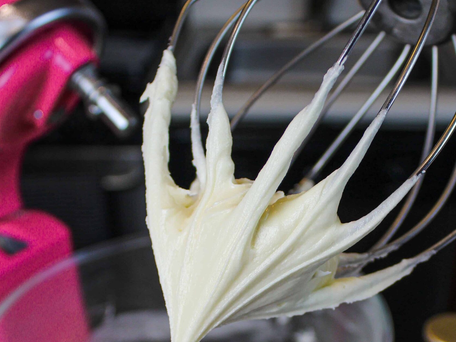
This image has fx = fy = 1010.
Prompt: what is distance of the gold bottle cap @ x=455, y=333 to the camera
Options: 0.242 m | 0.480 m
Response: 0.480 m

